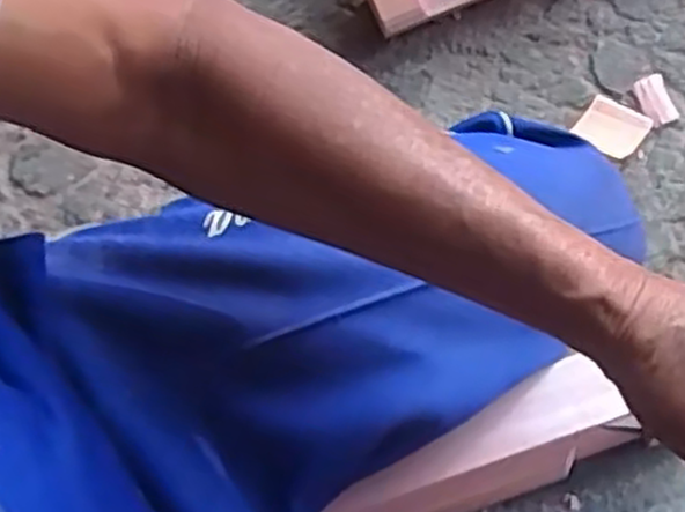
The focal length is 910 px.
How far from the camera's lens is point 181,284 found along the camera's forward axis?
1.557 feet

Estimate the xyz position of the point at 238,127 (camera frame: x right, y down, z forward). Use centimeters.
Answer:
(-4.0, -5.2, 36.9)

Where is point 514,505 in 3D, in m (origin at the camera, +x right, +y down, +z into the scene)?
(0.117, 0.167, 0.621)

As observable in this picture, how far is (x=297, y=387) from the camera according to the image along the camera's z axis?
1.573 feet

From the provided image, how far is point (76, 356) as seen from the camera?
45.7 centimetres

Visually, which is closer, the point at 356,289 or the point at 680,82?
the point at 356,289

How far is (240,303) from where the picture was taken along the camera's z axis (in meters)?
0.47

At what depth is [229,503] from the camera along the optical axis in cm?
47.0

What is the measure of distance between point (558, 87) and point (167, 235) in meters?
0.43

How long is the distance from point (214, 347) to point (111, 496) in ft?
0.26

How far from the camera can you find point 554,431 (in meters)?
0.52

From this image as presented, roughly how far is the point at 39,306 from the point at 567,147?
315 millimetres

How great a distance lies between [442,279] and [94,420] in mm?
178

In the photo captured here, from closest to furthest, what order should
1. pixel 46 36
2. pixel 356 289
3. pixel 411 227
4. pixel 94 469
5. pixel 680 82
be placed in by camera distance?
pixel 46 36, pixel 411 227, pixel 94 469, pixel 356 289, pixel 680 82

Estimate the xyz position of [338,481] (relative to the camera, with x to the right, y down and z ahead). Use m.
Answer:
(0.000, 0.119, 0.504)

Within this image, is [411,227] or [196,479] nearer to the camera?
[411,227]

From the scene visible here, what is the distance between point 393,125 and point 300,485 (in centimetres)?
21.2

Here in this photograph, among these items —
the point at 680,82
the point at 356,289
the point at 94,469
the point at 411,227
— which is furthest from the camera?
the point at 680,82

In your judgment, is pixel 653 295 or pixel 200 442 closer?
pixel 653 295

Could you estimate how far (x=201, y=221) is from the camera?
1.631 ft

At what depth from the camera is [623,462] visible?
61.2 cm

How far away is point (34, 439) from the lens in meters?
0.41

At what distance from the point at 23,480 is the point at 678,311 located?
271mm
